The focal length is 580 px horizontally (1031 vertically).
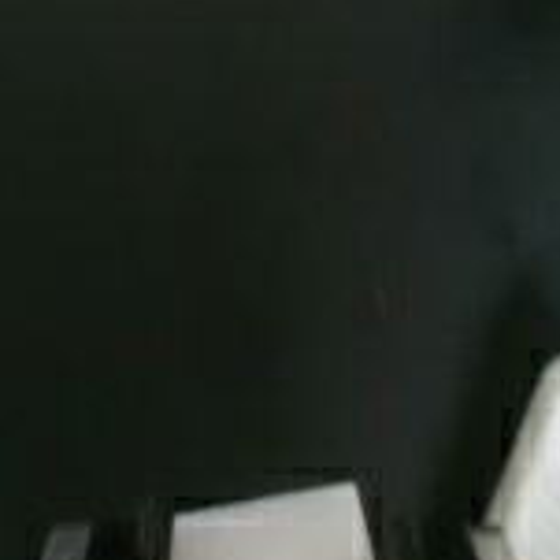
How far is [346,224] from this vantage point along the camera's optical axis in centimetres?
14.6

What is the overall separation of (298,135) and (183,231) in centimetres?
3.2

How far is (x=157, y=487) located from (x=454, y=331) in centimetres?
8.0

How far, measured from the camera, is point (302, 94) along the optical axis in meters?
0.142

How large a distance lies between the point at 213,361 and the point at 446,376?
0.193 feet

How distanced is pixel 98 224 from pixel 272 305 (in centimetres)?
4.6

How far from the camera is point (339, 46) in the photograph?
0.141 metres

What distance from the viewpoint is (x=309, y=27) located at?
0.140m

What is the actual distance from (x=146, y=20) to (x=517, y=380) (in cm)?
10.4

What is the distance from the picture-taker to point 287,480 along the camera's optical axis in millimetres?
155

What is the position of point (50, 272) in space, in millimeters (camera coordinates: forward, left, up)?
(149, 60, 1)

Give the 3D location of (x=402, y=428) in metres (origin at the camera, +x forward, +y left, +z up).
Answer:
(0.152, -0.031, -0.021)

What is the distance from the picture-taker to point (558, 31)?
13.9cm

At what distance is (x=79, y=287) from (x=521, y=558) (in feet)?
0.377

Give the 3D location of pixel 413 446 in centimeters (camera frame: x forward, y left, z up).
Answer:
(15.3, -3.4, -2.4)

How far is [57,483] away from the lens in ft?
0.516

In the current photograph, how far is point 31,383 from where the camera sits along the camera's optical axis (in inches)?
6.05

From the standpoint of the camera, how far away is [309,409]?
0.153 meters
